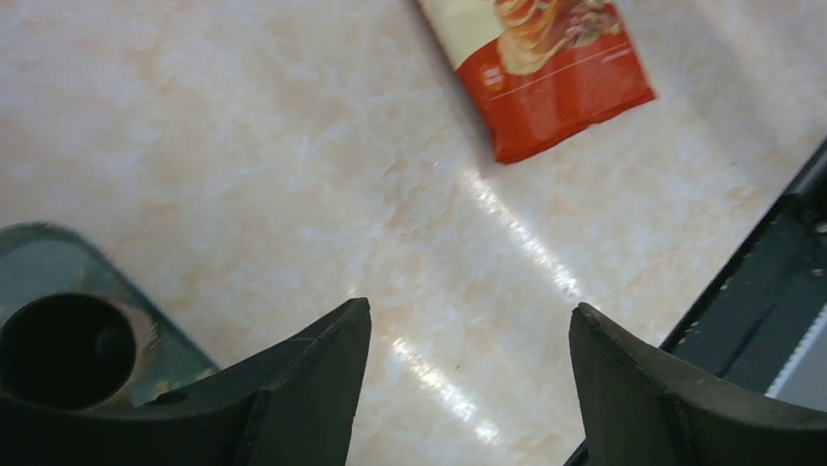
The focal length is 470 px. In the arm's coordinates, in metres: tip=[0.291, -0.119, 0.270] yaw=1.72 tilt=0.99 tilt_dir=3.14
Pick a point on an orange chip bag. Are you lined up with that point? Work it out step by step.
Orange chip bag: at (539, 48)
Spot straight below the gripper: (395, 307)
Gap right in the image ≈ 0.122 m
Gap up in the image ≈ 0.233 m
Image right, in the arm's axes = (cos(yaw), sin(yaw)) = (cos(1.72), sin(1.72)) = (-0.149, 0.989)
Image up, in the arm's axes = (-sin(yaw), cos(yaw)) = (-0.989, -0.149)
Move = gap right × image right + gap up × image up = 0.122 × (-0.149, 0.989) + 0.233 × (-0.989, -0.149) = (-0.249, 0.086) m
New position = tip + move = (0.291, -0.119) + (-0.249, 0.086) = (0.042, -0.033) m
Distance to move = √((-0.249)² + 0.086²) = 0.263 m
Lined up (within 0.02 m)? 0.263 ≥ 0.02, so no
